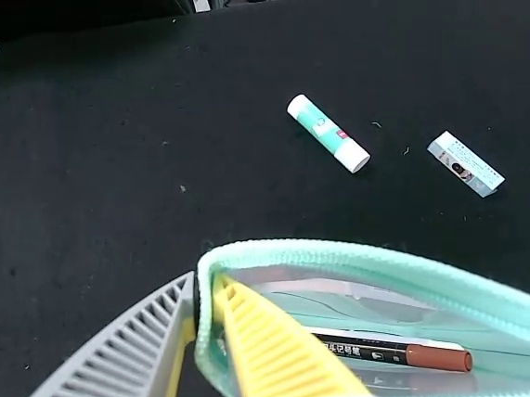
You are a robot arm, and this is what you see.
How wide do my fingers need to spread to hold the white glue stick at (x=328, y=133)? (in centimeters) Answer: Approximately 1.6 cm
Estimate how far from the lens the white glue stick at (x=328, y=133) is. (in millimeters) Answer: Approximately 296 mm
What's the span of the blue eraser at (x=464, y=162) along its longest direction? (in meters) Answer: Approximately 0.051 m
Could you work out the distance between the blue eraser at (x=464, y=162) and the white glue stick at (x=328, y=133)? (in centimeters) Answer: Approximately 9.4 cm
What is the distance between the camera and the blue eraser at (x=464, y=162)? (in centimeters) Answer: Approximately 29.0 cm
